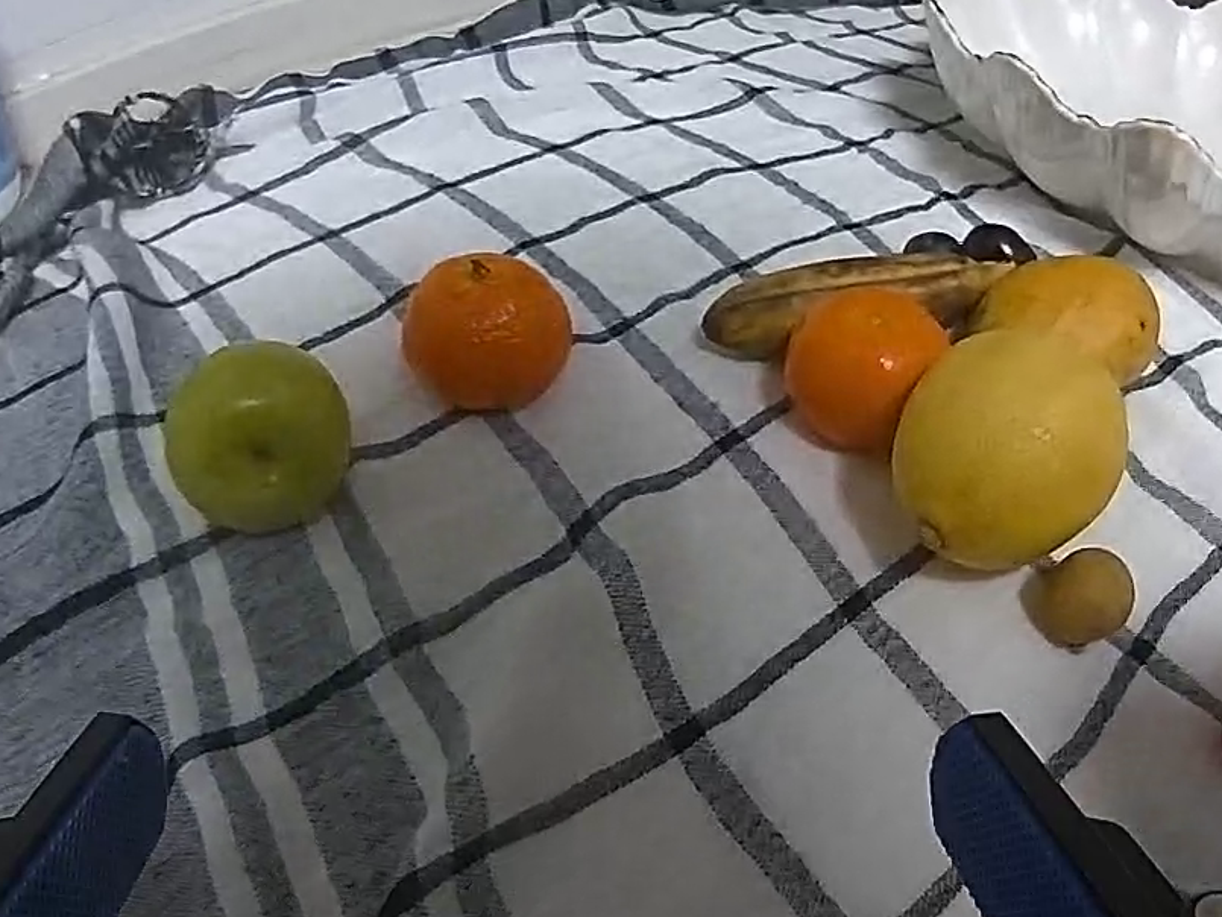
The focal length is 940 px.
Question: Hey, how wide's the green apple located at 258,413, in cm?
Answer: 4.6 centimeters

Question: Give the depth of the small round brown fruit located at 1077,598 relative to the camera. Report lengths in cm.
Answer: 18.7 centimeters

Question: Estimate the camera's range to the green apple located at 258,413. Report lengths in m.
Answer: 0.216 meters

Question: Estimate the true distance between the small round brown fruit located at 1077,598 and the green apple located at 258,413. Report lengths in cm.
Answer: 19.7 centimeters

